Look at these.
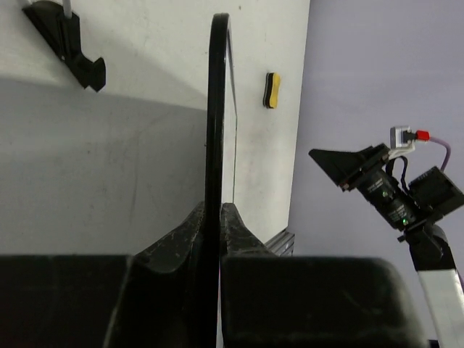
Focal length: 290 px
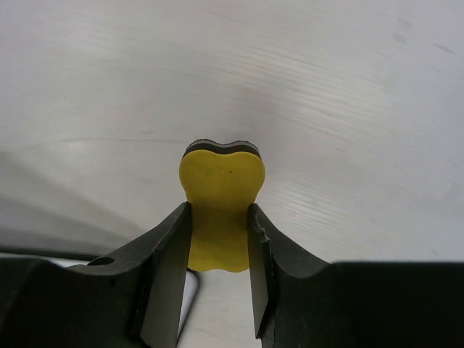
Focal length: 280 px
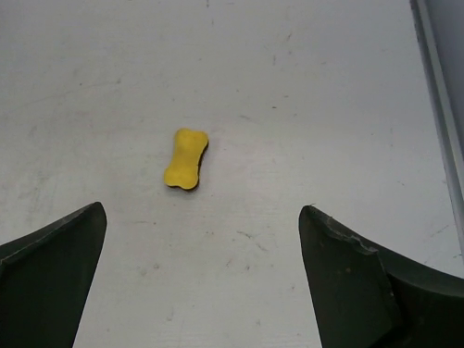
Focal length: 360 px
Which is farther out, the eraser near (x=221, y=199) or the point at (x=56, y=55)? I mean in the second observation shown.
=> the point at (x=56, y=55)
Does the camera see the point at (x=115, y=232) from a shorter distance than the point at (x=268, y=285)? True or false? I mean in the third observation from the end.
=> false
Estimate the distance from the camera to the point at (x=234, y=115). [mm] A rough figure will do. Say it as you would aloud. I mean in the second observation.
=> two hundred twenty-eight millimetres
